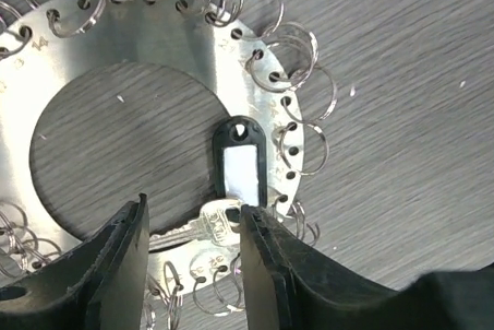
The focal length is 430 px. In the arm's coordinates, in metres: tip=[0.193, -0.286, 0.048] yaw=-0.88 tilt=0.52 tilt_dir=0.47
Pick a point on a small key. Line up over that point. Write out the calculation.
Small key: at (211, 226)
Spot straight below the gripper: (186, 174)
Offset right in the picture ~ 0.010 m
Offset up in the picture ~ -0.024 m
Picture right, in the arm's axes = (cos(yaw), sin(yaw)) = (cos(-0.88), sin(-0.88)) = (0.637, -0.771)
Picture up, in the arm's axes = (-sin(yaw), cos(yaw)) = (0.771, 0.637)
Move = offset right * picture right + offset up * picture up = 0.010 * (0.637, -0.771) + (-0.024) * (0.771, 0.637) = (-0.012, -0.023) m
New position = tip + move = (0.193, -0.286) + (-0.012, -0.023) = (0.181, -0.309) m
Length of the move = sqrt((-0.012)**2 + (-0.023)**2) = 0.026 m
Lined up before moving (within 0.02 m)? 0.026 >= 0.02, so no
